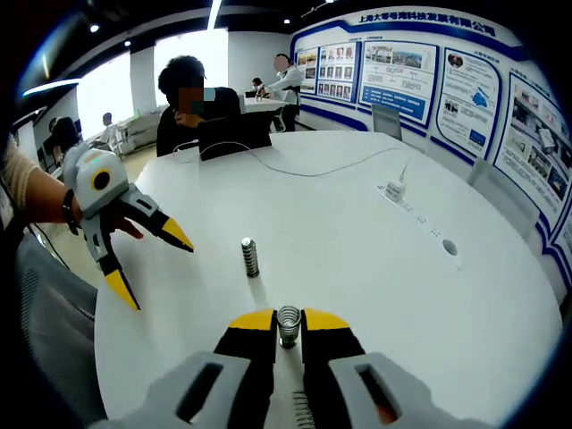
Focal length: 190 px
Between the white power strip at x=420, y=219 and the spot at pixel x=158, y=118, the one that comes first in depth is the white power strip at x=420, y=219.
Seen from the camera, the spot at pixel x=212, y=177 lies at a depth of 409 millimetres.
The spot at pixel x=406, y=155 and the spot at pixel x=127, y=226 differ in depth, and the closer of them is the spot at pixel x=127, y=226.
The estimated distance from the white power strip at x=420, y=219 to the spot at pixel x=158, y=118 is 4618 millimetres.
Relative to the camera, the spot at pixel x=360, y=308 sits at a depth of 188 millimetres.
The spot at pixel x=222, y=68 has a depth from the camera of 2875 millimetres.
